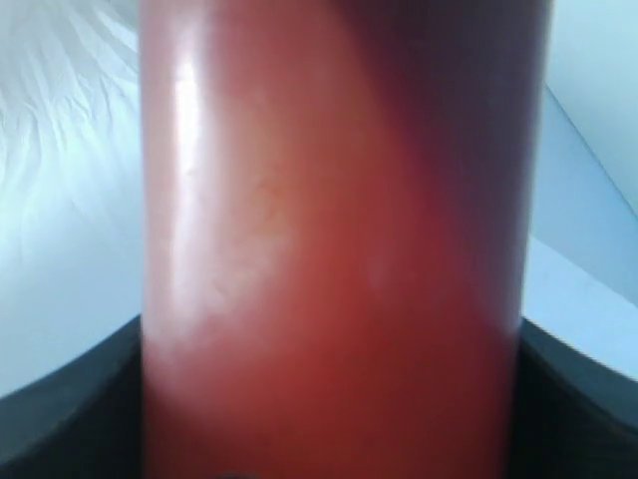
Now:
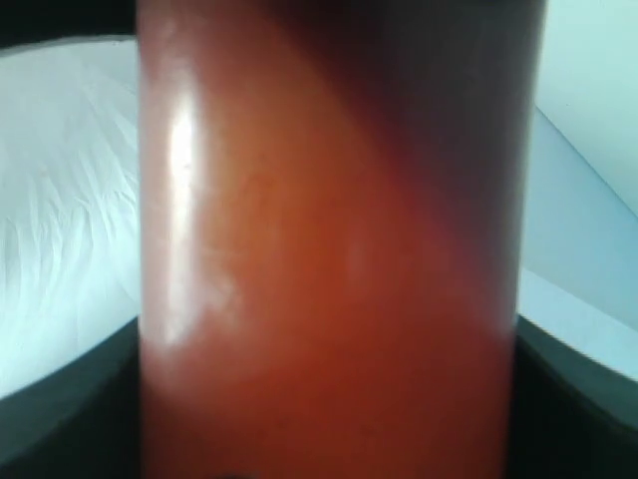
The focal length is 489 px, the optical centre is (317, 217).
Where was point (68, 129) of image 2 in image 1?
[14, 22]
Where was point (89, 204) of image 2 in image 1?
[37, 109]
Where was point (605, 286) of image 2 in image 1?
[571, 237]
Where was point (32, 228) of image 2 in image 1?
out of view
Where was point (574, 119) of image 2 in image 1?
[561, 64]
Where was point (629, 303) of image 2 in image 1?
[592, 255]
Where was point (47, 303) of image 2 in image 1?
out of view
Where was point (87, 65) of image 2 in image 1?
out of view
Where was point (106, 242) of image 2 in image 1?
[56, 154]
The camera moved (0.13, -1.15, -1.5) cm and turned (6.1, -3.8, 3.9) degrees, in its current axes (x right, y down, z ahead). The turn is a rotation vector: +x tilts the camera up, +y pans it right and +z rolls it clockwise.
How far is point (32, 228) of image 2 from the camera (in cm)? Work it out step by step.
Same point in image 1: out of view, so can't triangulate
Estimated depth ≈ 30.2 cm
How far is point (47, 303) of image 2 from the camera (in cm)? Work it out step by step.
Same point in image 1: out of view, so can't triangulate
Estimated depth ≈ 30.1 cm
